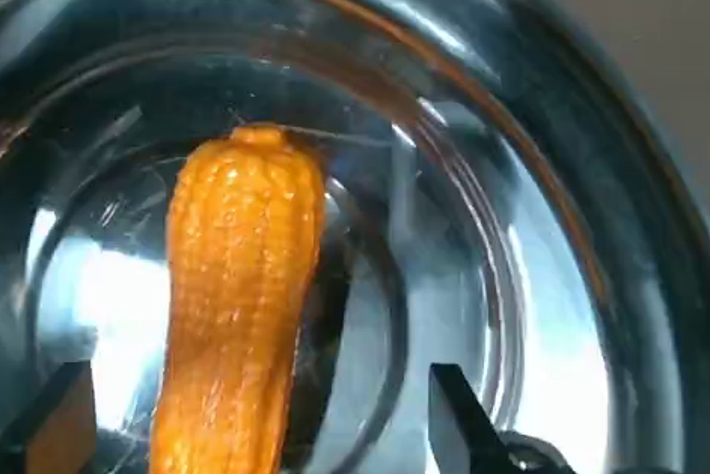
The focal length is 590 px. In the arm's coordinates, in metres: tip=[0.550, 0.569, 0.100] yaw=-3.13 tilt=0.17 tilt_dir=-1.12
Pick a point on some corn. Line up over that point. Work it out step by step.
Corn: pixel (234, 301)
Going straight down, the gripper lands at: (273, 350)
Gap right in the picture ~ -0.011 m
Gap up in the picture ~ 0.015 m
Picture right, in the arm's axes = (cos(yaw), sin(yaw)) = (cos(-3.13), sin(-3.13)) = (-1.000, -0.012)
Picture up, in the arm's axes = (-sin(yaw), cos(yaw)) = (0.012, -1.000)
Move = gap right * picture right + gap up * picture up = -0.011 * (-1.000, -0.012) + 0.015 * (0.012, -1.000) = (0.011, -0.015) m
Goal = tip + move = (0.550, 0.569) + (0.011, -0.015) = (0.561, 0.554) m
Distance to move = sqrt(0.011**2 + (-0.015)**2) = 0.019 m
Already lined up (within 0.02 m)? 0.019 < 0.02, so yes
